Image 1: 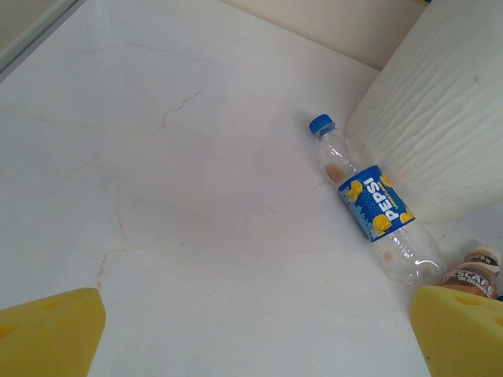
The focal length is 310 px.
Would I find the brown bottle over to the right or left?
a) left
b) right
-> b) right
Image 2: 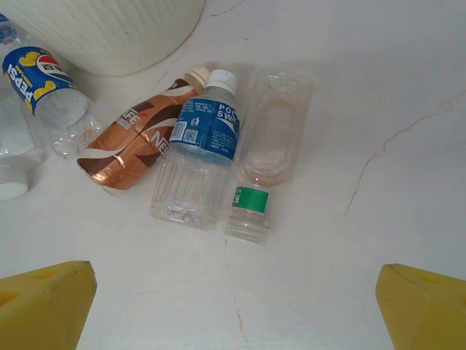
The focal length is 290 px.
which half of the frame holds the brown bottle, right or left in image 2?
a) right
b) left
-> b) left
